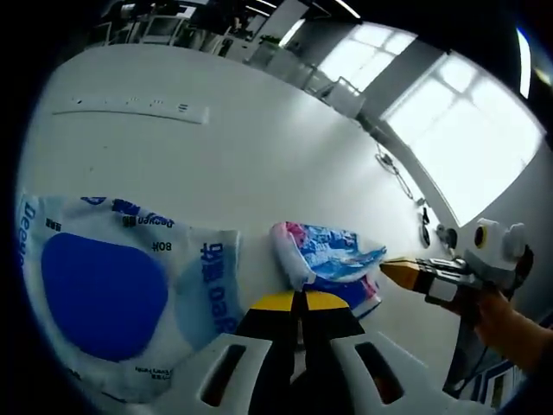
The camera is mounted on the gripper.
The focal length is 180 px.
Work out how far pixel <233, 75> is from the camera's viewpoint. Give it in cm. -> 38.5
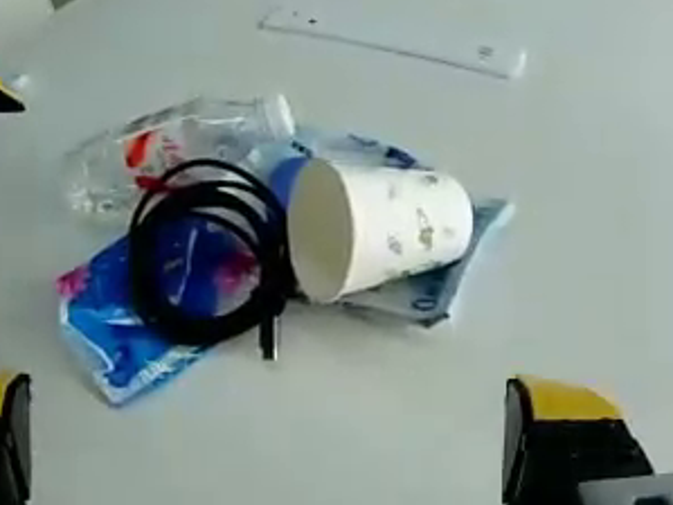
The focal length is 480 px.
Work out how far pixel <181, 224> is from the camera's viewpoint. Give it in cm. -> 27.8
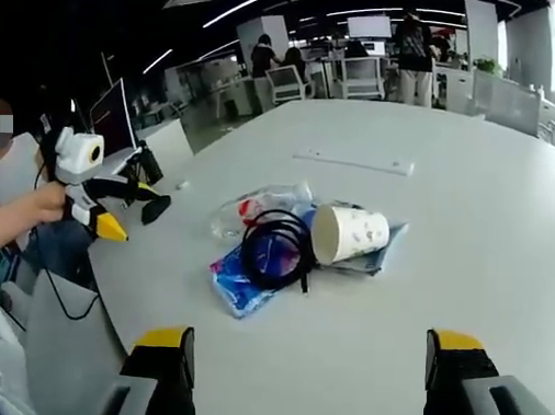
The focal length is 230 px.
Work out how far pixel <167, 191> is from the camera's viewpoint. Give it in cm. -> 65.4
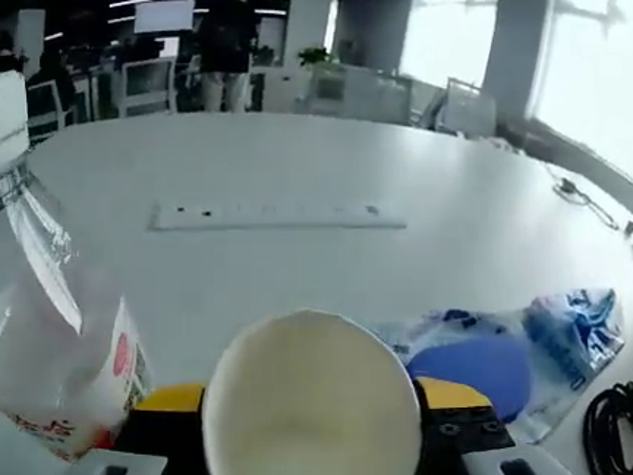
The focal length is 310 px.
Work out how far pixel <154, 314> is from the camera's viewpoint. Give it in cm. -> 20.2
